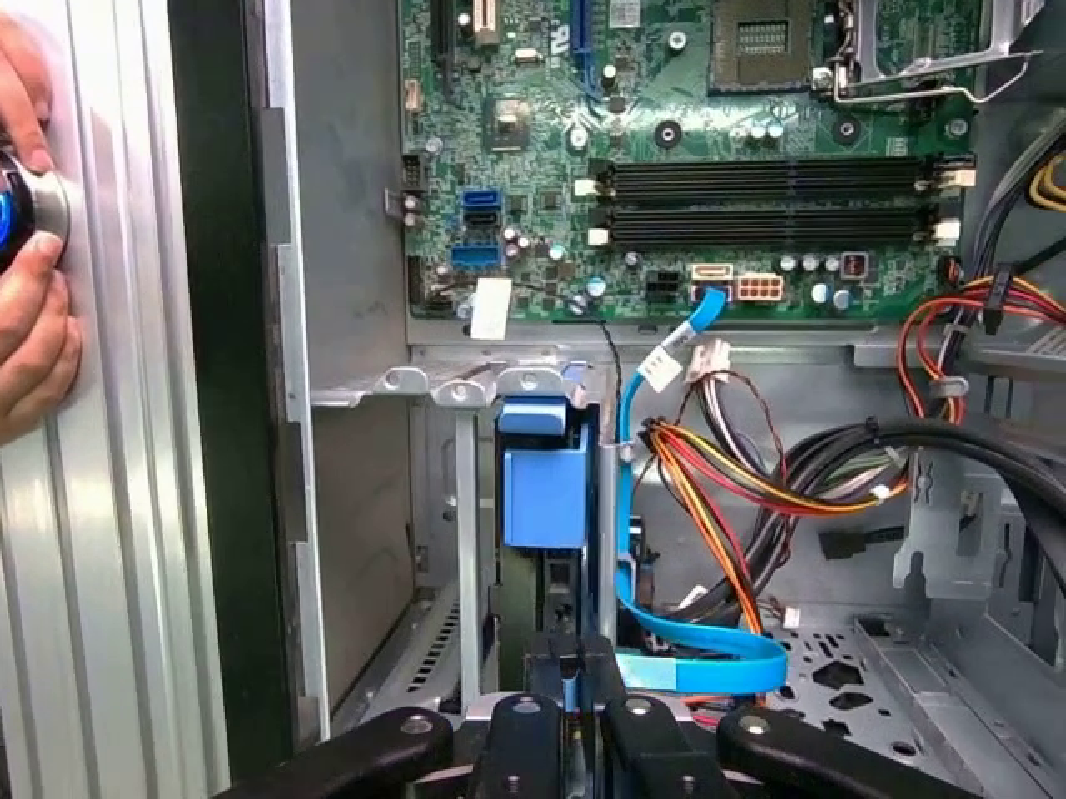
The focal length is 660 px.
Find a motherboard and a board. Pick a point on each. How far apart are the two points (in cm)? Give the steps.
Motherboard: pixel (627, 157), depth ≈ 29.4 cm
Board: pixel (557, 95), depth ≈ 29.5 cm
Gap in the image plane ≈ 4.2 cm
Depth gap = 29.5 − 29.4 = 0.1 cm
Total distance = √(gap in the image plane² + depth gap²) = √(4.2² + 0.1²) = 4.2 cm
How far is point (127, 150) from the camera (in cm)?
34.0
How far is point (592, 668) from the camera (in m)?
0.138
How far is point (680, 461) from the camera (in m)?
0.267
